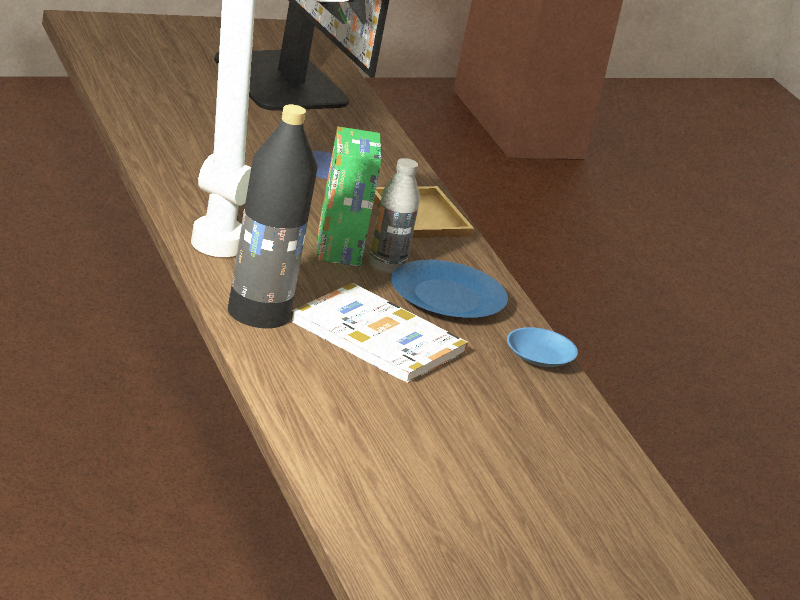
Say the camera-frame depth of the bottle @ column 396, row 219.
349 centimeters
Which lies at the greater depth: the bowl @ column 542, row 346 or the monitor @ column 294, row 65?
the monitor
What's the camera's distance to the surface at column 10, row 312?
497 centimeters
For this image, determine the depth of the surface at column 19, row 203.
541 centimeters
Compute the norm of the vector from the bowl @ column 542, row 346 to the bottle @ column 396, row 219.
29 centimeters
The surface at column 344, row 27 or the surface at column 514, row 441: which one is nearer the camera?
the surface at column 514, row 441
